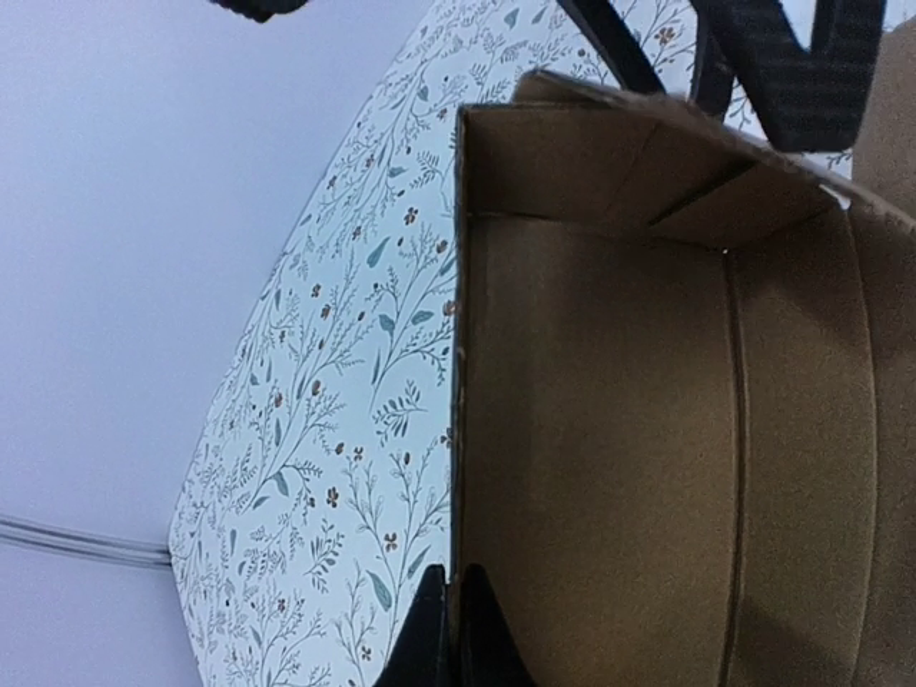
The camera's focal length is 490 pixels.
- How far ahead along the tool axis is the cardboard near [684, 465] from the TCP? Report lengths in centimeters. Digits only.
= 4.1
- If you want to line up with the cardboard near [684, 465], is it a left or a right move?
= right
